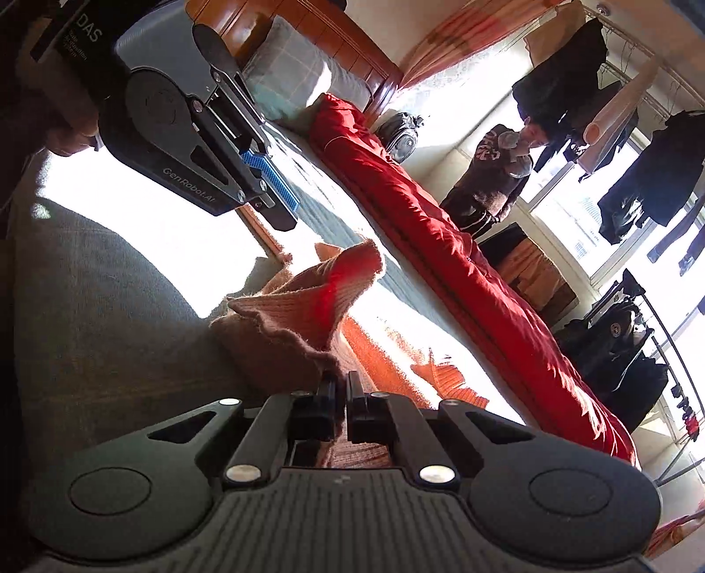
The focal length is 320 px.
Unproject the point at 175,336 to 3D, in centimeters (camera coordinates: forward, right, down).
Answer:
(22.8, -12.6, 2.6)

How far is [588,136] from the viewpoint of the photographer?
1077mm

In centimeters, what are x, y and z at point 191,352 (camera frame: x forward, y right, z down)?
(22.9, -11.3, 3.7)

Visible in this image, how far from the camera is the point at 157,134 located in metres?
0.106

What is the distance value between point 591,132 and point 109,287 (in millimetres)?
1792

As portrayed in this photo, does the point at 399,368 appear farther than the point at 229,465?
Yes

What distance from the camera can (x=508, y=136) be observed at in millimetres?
1401

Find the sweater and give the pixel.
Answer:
(299, 308)

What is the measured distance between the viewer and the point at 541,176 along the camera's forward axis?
6.744ft

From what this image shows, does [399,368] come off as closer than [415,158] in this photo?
Yes

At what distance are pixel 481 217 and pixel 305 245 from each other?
4.640 ft

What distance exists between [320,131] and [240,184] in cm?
113.1

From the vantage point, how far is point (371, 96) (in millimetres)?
1398

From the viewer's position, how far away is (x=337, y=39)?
1.075m

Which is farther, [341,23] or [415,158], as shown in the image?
[415,158]

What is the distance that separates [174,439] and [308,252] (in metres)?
0.431

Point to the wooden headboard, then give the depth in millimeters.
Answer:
(308,35), 983 millimeters

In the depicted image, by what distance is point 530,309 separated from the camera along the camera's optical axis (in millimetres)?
1049

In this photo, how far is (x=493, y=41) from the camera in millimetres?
1194
